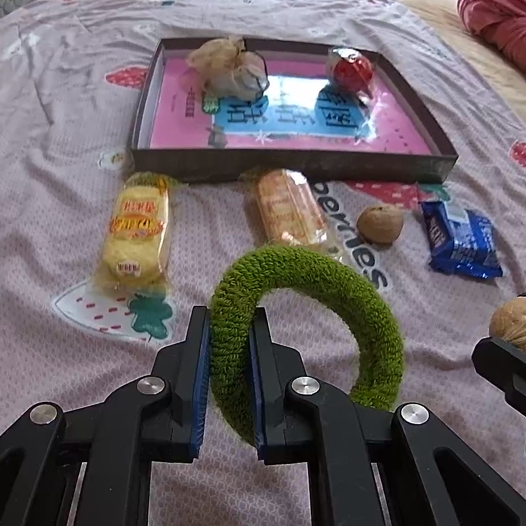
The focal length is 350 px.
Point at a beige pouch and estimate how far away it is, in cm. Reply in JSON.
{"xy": [221, 64], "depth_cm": 34.8}
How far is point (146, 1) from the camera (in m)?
0.569
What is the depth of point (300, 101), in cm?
36.9
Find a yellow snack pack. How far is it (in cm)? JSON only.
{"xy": [138, 235], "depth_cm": 21.5}
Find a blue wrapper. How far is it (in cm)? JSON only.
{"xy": [461, 241], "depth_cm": 22.2}
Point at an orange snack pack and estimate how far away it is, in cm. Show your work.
Position in the image: (288, 209)
Edge pixels: (264, 235), (321, 209)
Size in the image = sqrt((321 - 264)^2 + (235 - 209)^2) = 63 px
Real size ≈ 4.3 cm
Distance from the camera = focal length * real size / size in the image = 350 * 4.3 / 63 = 23.9 cm
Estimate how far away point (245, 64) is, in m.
0.360
